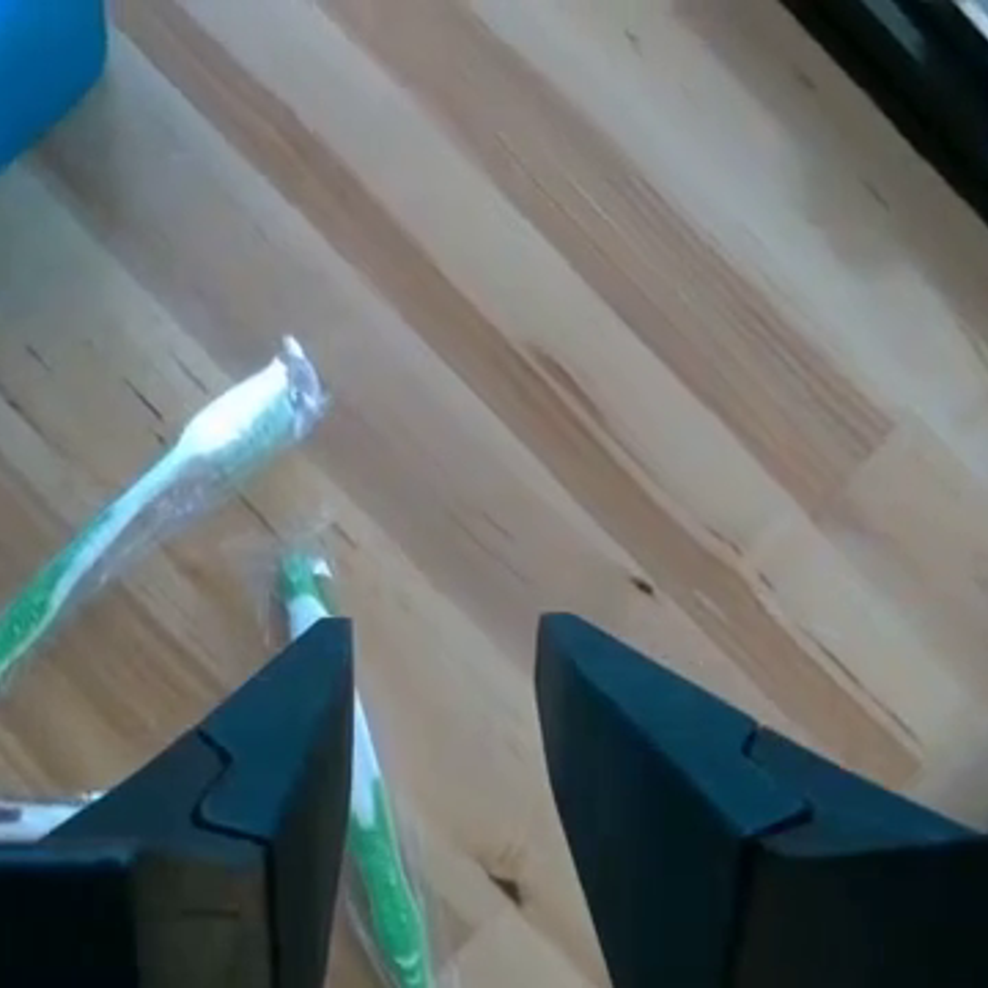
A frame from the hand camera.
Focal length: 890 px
the green-and-white toothbrush located at (262, 415) observed depth: 23.4 centimeters
lateral gap to the green-and-white toothbrush located at (262, 415): 4.1 centimeters to the left
